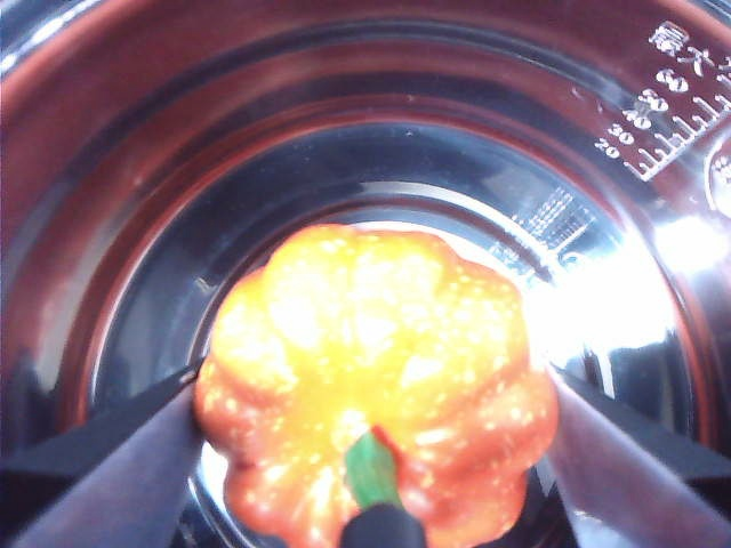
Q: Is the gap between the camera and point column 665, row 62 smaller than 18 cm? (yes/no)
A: yes
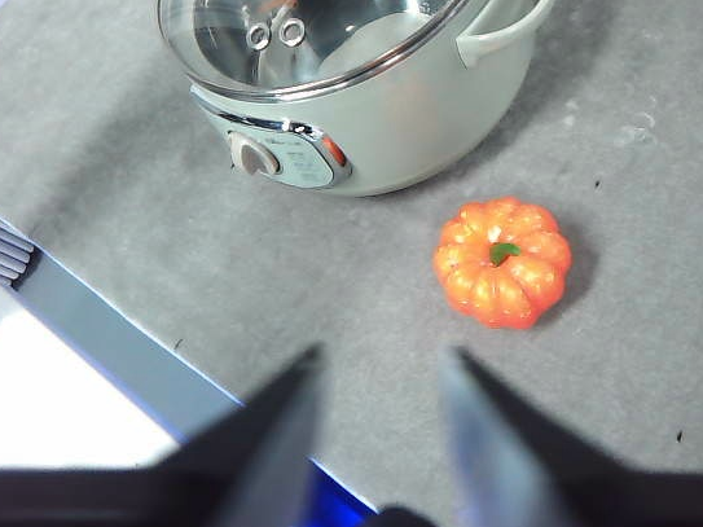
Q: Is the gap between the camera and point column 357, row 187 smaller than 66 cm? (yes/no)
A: yes
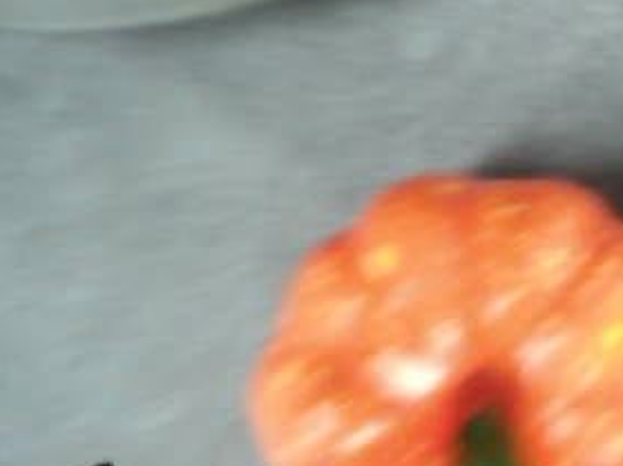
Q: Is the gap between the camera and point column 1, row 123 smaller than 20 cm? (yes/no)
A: no
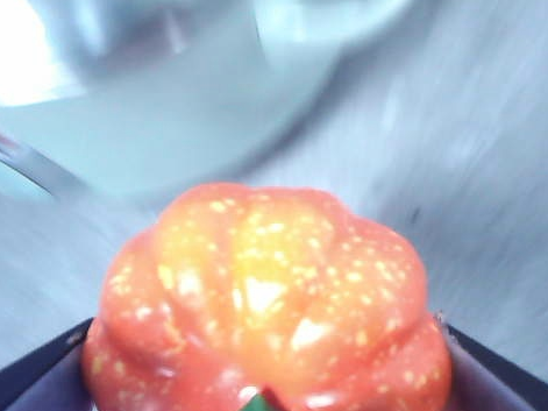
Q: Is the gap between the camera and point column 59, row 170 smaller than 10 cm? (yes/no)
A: no
